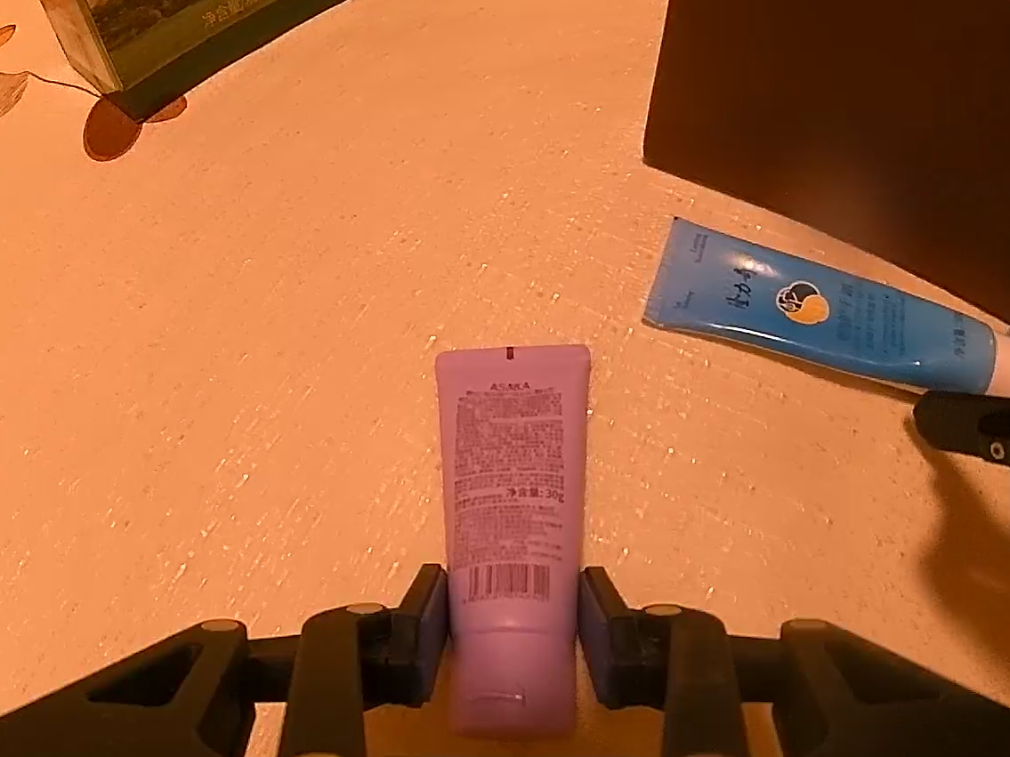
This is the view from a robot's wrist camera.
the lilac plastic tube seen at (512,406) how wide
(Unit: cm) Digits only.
3.1
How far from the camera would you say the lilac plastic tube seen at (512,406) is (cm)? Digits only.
16.7
